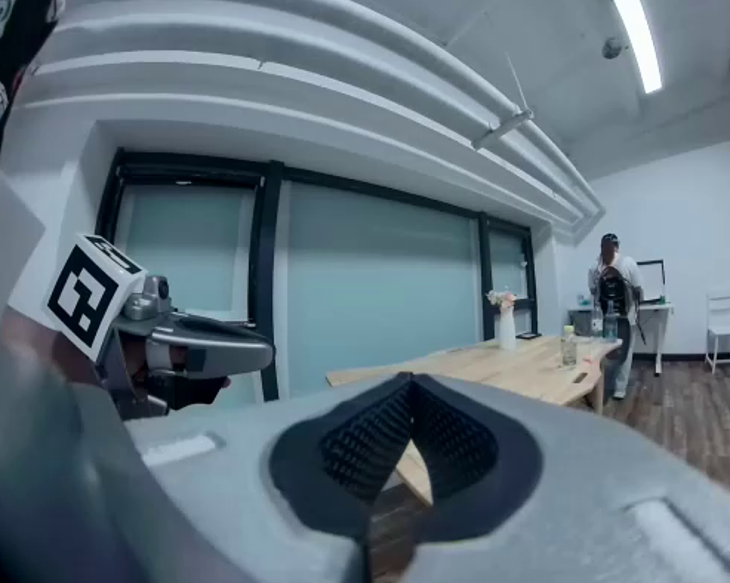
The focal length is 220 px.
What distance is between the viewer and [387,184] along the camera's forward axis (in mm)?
1559

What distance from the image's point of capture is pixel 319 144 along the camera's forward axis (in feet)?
3.584

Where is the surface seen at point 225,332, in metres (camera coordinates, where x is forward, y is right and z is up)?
(0.192, -0.125, -0.038)

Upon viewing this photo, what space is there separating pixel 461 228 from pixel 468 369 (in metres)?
1.524

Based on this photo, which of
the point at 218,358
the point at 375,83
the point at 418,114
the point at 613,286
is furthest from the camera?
the point at 613,286

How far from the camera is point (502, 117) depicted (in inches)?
38.00

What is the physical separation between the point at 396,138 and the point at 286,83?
746mm

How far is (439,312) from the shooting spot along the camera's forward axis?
186.4 cm

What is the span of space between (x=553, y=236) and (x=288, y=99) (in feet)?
10.405

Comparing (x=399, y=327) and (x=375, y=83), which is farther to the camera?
(x=399, y=327)

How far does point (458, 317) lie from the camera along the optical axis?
1.950m

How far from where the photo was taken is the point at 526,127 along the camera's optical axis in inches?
39.75

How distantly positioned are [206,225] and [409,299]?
1.487 metres

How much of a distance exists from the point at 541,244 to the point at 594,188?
175.2cm

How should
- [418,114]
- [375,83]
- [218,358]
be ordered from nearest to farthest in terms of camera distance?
[218,358] → [375,83] → [418,114]

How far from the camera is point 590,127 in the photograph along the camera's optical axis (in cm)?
198.3

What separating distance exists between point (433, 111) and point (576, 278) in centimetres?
365.4

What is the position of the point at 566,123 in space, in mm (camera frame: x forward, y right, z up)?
(2087, 3121, 2660)

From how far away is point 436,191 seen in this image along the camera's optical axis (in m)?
1.634

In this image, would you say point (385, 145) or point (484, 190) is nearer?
point (385, 145)

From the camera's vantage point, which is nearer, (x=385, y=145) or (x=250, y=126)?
(x=250, y=126)

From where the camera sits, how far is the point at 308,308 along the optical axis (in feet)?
4.819

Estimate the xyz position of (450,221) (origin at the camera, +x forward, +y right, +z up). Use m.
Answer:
(1.954, 0.806, 0.667)
